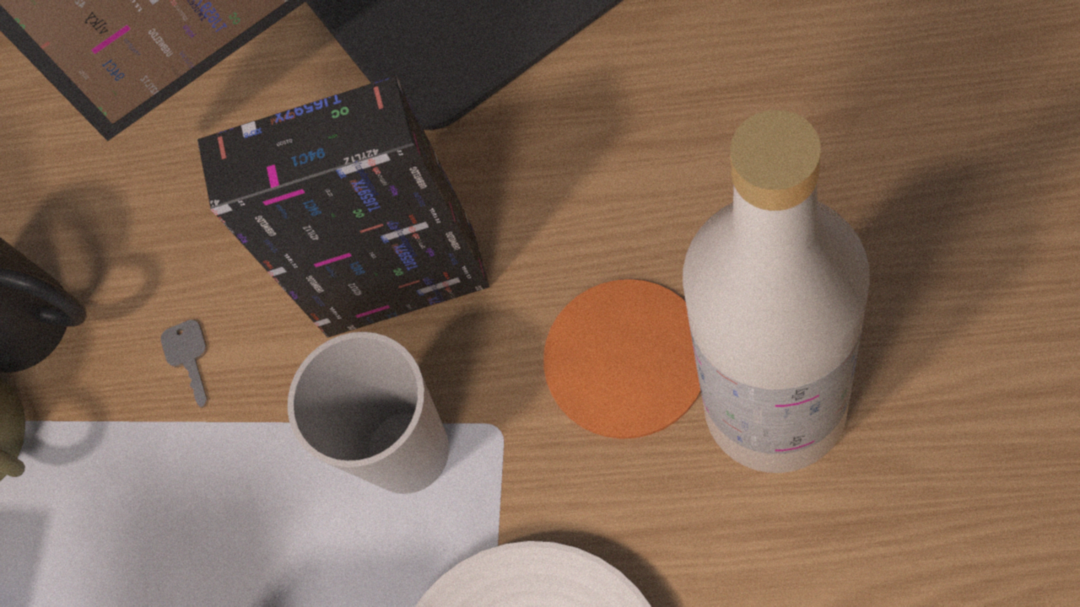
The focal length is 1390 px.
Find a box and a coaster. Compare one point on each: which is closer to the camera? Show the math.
Box: at (345, 207), depth ≈ 66.4 cm
Coaster: at (623, 359), depth ≈ 76.2 cm
Comparison: 66.4 < 76.2
Closer: box
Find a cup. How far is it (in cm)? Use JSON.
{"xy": [369, 413], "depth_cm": 75.4}
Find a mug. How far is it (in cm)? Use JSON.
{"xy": [29, 314], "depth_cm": 78.9}
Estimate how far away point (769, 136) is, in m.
0.468
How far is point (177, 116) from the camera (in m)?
0.868
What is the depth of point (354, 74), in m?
0.859
